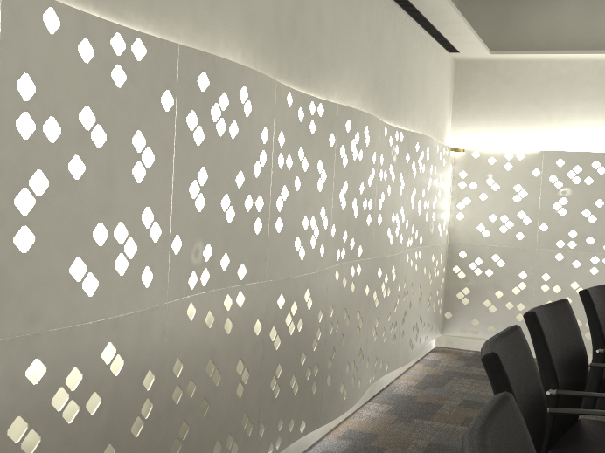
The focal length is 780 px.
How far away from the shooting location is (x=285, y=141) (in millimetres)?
2619

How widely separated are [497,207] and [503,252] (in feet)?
1.01

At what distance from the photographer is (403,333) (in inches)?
179

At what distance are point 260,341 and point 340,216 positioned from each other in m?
0.84

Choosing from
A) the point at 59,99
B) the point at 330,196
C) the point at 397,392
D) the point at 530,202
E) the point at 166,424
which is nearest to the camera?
the point at 59,99

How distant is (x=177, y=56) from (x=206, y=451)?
3.61 feet

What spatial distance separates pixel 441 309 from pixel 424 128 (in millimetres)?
1321

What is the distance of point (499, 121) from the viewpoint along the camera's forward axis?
5.28 metres

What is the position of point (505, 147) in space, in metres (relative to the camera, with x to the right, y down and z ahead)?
(1.40, -0.55, 5.27)

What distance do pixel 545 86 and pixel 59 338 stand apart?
432 cm

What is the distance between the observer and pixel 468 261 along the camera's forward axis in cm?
523

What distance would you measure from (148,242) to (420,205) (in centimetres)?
284

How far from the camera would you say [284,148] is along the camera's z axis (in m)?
2.61

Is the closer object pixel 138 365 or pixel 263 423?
pixel 138 365

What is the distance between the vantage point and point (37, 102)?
1.51m

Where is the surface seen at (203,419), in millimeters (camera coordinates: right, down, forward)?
(-280, 546, 2199)

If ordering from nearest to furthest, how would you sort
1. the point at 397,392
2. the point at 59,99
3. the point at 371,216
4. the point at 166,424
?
the point at 59,99 → the point at 166,424 → the point at 371,216 → the point at 397,392

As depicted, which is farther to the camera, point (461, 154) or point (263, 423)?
point (461, 154)

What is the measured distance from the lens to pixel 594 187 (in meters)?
4.92

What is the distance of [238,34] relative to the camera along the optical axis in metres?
2.37

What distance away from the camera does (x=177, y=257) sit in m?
2.03

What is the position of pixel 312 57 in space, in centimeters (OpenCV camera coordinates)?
(4, -64, 294)

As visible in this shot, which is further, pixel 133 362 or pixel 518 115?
pixel 518 115
